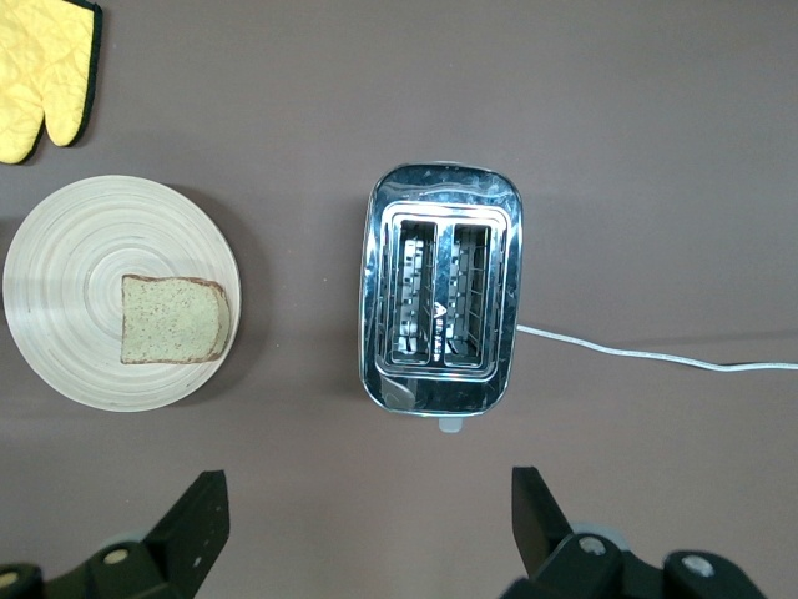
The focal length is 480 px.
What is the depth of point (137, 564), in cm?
10.1
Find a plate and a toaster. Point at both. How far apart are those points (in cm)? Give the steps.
Plate: pixel (101, 230), depth ≈ 62.0 cm
Toaster: pixel (442, 242), depth ≈ 47.2 cm
Offset in the image plane ≈ 42.9 cm
Depth offset = 62.0 - 47.2 = 14.8 cm
Straight-line distance = √(offset in the image plane² + depth offset²) = √(42.9² + 14.8²) = 45.4 cm
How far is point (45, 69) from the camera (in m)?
0.608
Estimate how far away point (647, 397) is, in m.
0.661
